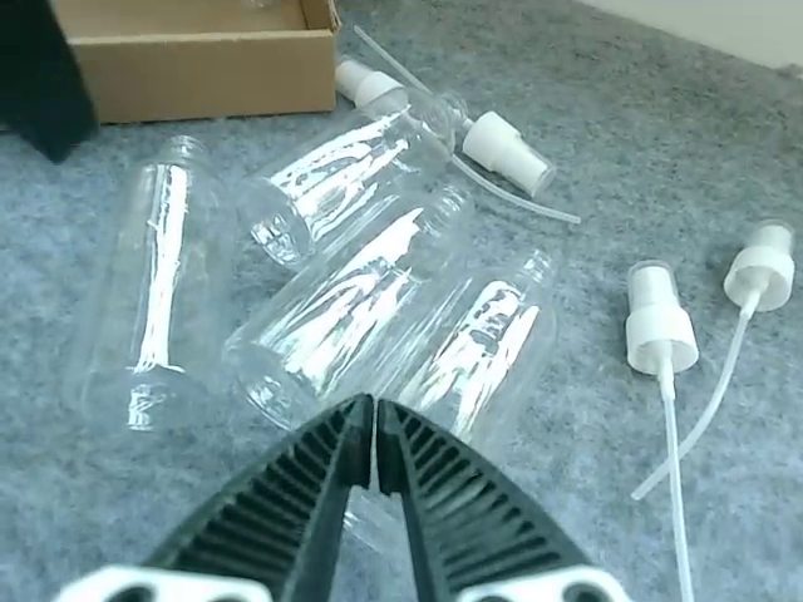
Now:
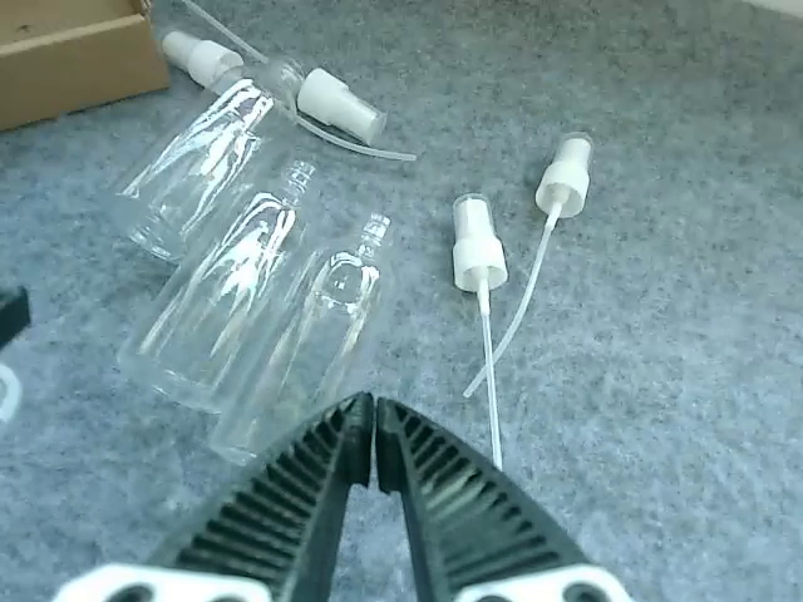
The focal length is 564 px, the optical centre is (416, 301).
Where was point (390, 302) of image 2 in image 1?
[542, 364]
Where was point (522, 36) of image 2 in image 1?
[701, 125]
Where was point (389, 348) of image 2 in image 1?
[539, 417]
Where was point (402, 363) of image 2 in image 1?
[553, 439]
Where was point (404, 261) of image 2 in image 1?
[563, 322]
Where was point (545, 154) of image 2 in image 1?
[729, 241]
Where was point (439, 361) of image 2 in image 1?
[601, 447]
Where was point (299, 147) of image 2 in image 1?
[455, 187]
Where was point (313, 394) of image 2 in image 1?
hidden
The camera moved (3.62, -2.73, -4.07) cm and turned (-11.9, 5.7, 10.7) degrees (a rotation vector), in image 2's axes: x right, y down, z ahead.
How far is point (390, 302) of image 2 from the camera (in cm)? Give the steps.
Match in image 1: (542, 364)
Lens distortion: small
Without the rotation = (542, 364) rotated by (11.9, -5.7, -10.7) degrees = (483, 228)
Disparity in x = 483 - 390 = 93 px
Pixels from centre = 483 - 416 = 67 px
Depth = (focal length * move right - pixels from centre * move ahead) / disparity = (564 * 3.62 - 67 * (-4.07)) / 93 = (2041.68 - (-272.69)) / 93 = 2314.37 / 93 = 24.9 cm
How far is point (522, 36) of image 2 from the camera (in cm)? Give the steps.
Match in image 1: (701, 125)
Lens distortion: small
Without the rotation = (701, 125) rotated by (11.9, -5.7, -10.7) degrees = (608, -53)
Disparity in y = -53 - 36 = -89 px
Pixels from centre = -53 - 301 = -354 px
Depth = (focal length * move down - pixels from centre * move ahead) / disparity = (564 * (-2.73) - (-354) * (-4.07)) / (-89) = (-1539.72 - 1440.78) / (-89) = -2980.5 / (-89) = 33.5 cm
